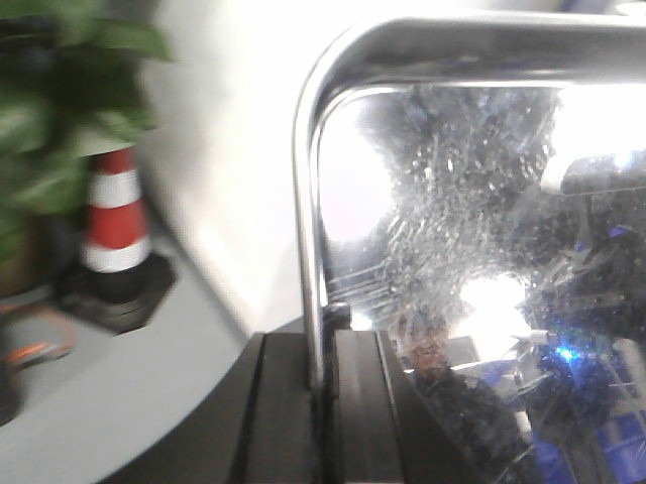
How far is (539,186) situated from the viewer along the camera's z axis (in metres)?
0.186

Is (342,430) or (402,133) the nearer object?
(342,430)

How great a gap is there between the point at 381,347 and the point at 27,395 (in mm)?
1119

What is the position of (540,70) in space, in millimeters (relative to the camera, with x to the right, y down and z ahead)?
(86, -55, 187)

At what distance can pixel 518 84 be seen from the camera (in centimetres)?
18.9

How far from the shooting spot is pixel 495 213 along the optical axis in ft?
0.589

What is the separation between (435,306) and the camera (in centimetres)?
17.0

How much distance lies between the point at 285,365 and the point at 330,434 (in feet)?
0.059

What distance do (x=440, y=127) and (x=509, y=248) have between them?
0.050m

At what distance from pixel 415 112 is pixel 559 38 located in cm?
5.5

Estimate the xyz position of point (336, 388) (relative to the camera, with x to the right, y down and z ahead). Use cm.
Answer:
(0.5, 3.2, 9.4)

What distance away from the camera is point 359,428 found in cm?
8.1

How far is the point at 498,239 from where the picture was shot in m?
0.179

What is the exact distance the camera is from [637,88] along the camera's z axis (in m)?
0.195

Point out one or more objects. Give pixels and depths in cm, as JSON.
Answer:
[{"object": "silver tray", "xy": [454, 252], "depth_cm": 17.4}]

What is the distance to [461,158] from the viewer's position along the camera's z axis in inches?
7.02

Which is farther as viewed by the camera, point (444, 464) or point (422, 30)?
point (422, 30)

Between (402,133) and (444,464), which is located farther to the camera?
(402,133)
